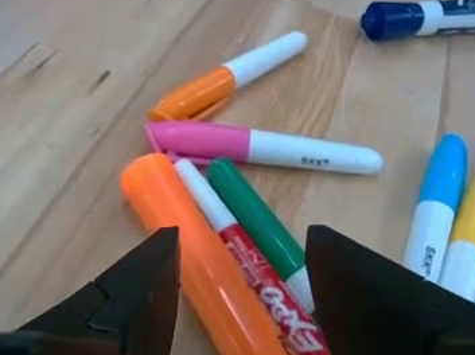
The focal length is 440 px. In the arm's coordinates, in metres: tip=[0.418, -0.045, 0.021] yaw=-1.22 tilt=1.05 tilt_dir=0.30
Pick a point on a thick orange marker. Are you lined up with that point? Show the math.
Thick orange marker: pixel (205, 277)
Spot straight below the gripper: (240, 271)
Gap right in the picture ≈ -0.009 m
Gap up in the picture ≈ -0.002 m
Picture right, in the arm's axes = (cos(yaw), sin(yaw)) = (cos(-1.22), sin(-1.22)) = (0.344, -0.939)
Picture up, in the arm's axes = (-sin(yaw), cos(yaw)) = (0.939, 0.344)
Move = gap right · picture right + gap up · picture up = -0.009 · (0.344, -0.939) + (-0.002) · (0.939, 0.344) = (-0.005, 0.008) m
Target = tip + move = (0.418, -0.045) + (-0.005, 0.008) = (0.413, -0.037) m
Distance to move = √((-0.005)² + 0.008²) = 0.009 m
Lined up (within 0.02 m)? 0.009 < 0.02, so yes
